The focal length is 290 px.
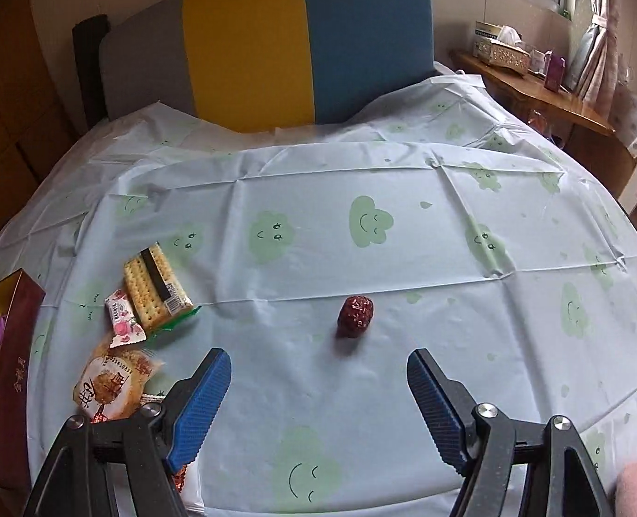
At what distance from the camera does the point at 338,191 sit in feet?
1.031

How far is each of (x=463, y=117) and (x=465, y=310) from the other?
20.65 inches

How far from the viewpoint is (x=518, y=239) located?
0.851ft

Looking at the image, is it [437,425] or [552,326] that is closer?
[437,425]

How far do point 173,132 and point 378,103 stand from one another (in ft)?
1.890

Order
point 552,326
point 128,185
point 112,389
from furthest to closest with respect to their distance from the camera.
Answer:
point 128,185
point 552,326
point 112,389

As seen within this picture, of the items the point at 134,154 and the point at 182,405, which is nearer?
the point at 182,405

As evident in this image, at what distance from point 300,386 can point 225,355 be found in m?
0.101

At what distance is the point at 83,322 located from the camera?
220 millimetres

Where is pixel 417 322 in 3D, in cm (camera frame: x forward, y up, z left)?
(21.5, -5.0, -7.9)

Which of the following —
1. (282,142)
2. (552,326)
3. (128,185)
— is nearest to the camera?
(552,326)

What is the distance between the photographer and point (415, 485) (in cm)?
13.6

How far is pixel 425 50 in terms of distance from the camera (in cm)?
64.7

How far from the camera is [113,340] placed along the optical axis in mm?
187

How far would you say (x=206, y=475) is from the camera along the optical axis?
0.475 ft

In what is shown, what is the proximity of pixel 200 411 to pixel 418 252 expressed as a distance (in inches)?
9.04

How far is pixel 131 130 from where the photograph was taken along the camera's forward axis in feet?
1.846

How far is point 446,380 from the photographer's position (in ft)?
0.273

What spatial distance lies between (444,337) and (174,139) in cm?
74.0

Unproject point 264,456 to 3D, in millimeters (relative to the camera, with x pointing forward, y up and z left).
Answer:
(156, -132, 36)

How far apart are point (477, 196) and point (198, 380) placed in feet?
1.107

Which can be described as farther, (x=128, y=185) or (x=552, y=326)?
(x=128, y=185)

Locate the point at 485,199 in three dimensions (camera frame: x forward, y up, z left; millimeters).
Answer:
(297, 73, -199)
